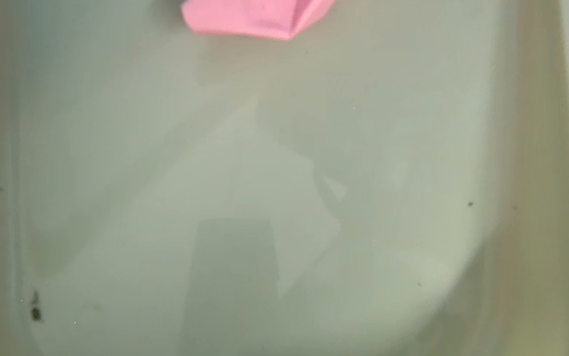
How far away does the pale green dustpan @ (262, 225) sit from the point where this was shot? 109 millimeters
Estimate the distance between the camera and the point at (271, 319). 106 millimeters
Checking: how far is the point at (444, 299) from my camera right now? 108 millimeters
